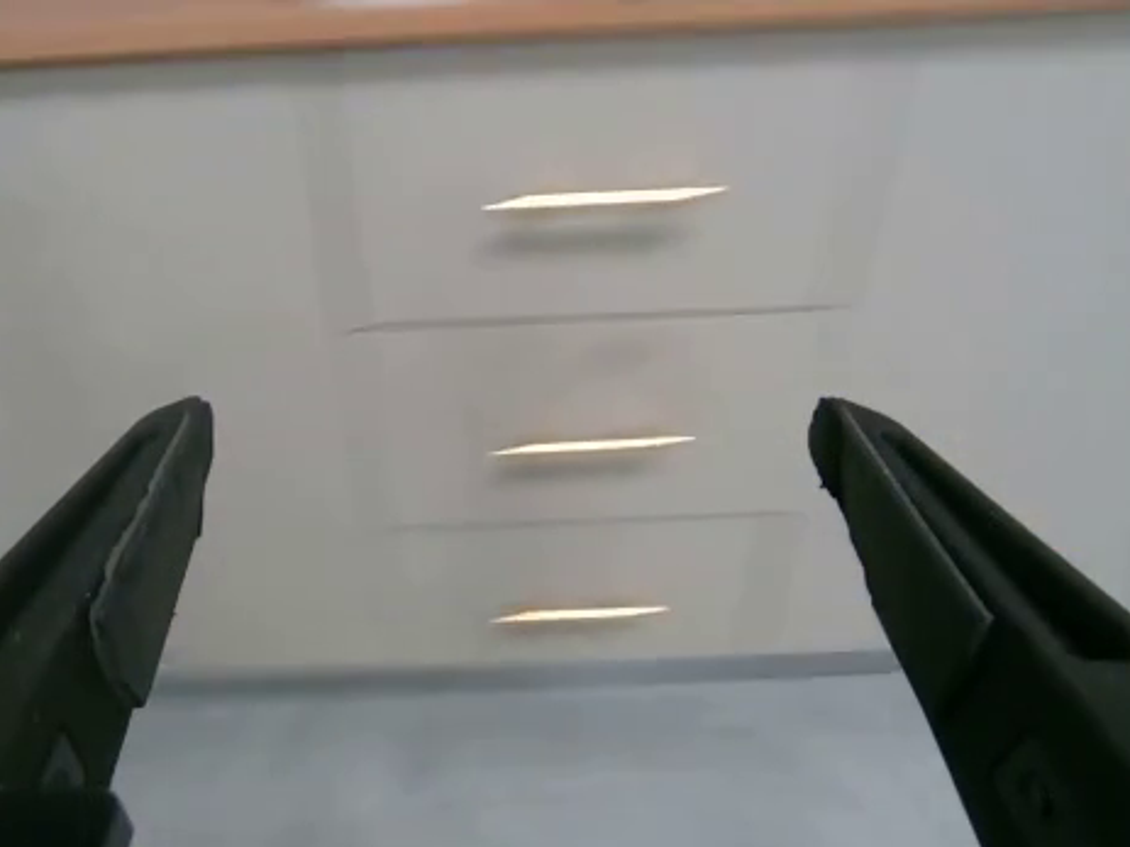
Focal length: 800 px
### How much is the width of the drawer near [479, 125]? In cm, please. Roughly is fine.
19 centimeters

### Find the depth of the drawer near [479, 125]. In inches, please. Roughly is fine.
22 inches

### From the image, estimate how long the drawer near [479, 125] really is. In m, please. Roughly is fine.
0.38 meters

